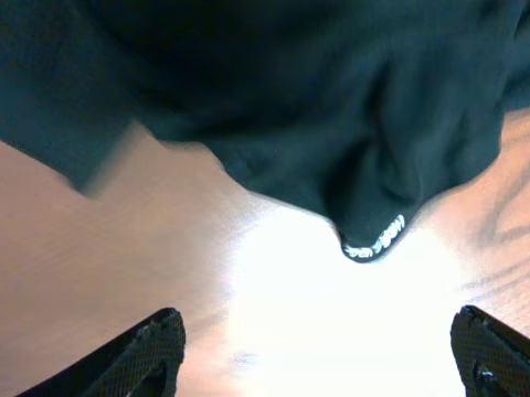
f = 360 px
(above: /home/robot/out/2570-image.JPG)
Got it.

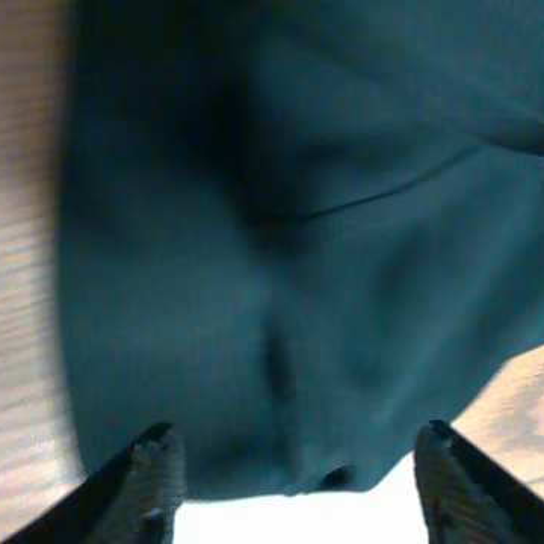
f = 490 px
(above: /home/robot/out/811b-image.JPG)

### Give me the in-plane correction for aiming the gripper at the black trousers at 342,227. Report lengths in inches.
Right 0.6 inches and up 0.5 inches

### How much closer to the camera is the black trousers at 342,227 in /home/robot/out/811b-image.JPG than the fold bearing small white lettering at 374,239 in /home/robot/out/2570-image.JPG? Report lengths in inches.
3.1 inches

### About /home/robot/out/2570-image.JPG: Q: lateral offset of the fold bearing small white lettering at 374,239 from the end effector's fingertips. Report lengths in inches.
Right 1.5 inches

